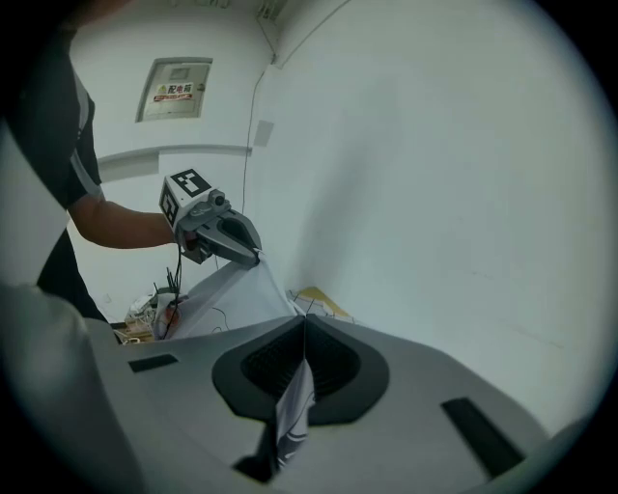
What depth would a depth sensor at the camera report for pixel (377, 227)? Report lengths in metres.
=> ~0.375 m
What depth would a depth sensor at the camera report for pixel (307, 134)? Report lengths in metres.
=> ~0.544 m
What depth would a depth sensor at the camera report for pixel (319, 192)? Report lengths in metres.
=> ~0.539 m
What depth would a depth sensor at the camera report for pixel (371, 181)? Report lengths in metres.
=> ~0.368 m
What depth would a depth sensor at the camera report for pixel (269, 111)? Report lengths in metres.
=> ~0.770 m
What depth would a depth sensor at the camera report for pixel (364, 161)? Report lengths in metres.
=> ~0.372 m
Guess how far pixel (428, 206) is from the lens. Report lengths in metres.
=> ~0.260 m
